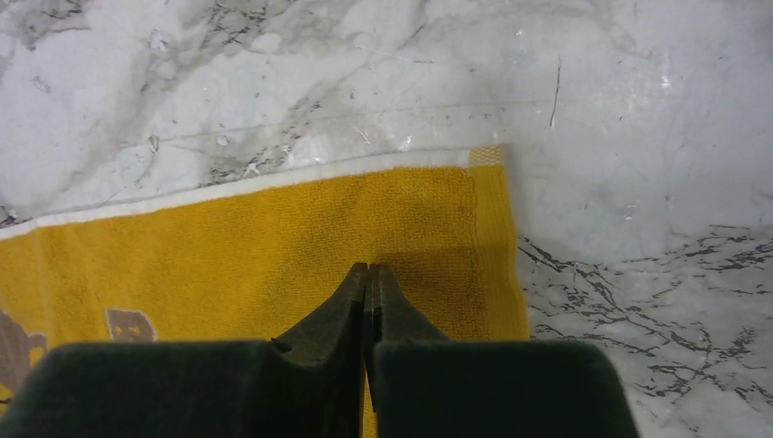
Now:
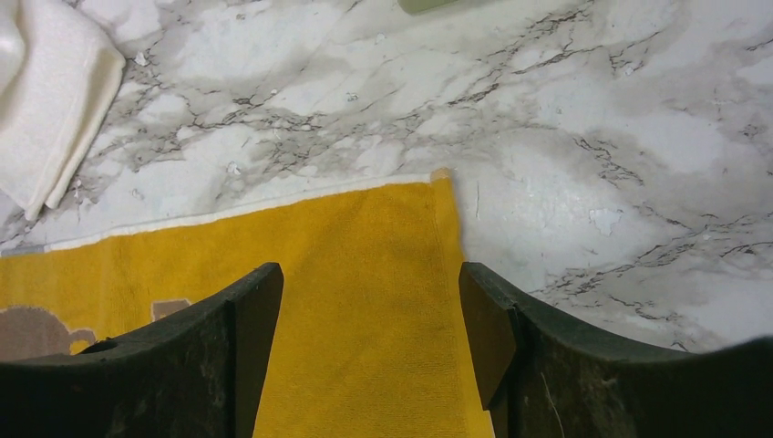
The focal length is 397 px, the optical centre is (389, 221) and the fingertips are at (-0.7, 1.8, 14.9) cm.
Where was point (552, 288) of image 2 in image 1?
[677, 257]
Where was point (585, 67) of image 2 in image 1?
out of view
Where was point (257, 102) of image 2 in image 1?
out of view
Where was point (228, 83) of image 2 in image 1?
out of view
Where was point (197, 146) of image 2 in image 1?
[103, 5]
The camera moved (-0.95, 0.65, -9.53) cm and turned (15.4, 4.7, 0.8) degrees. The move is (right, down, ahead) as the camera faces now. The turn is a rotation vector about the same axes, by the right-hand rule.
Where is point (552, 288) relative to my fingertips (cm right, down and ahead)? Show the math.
In image 1: (677, 257)
Lens distortion: small
Corrected for the turn = (677, 257) rotated by (-15.4, -4.7, -0.8) degrees = (646, 361)
Disparity in x = 646 − 552 = 94 px
Pixels from centre = 646 − 389 = 257 px
Depth = (focal length × move right − pixels from centre × move ahead) / disparity = (397 × (-0.95) − 257 × (-9.53)) / 94 = (-377.15 − (-2449.21)) / 94 = 2072.06 / 94 = 22.0 cm
Right of the camera = (x − centre x) × depth / focal length = (552 − 389) × 22.0 / 397 = 9.0 cm
Down from the camera = (y − centre y) × depth / focal length = (288 − 221) × 22.0 / 397 = 3.7 cm
Offset = (right, down, depth) − fingertips = (9.0, 3.7, 22.0) − (-0.7, 1.8, 14.9) = (9.7, 1.9, 7.1) cm
Would the fingertips close on that exact spot? no
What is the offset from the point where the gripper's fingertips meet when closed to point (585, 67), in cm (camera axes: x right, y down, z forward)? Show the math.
In image 1: out of view, so can't triangulate
Depth by eye ≈ 21.8 cm
Right of the camera = (x − centre x) × depth / focal length = (585 − 389) × 21.8 / 397 = 10.8 cm
Down from the camera = (y − centre y) × depth / focal length = (67 − 221) × 21.8 / 397 = -8.5 cm
Offset = (right, down, depth) − fingertips = (10.8, -8.5, 21.8) − (-0.7, 1.8, 14.9) = (11.5, -10.3, 6.9) cm
Would the fingertips close on that exact spot? no
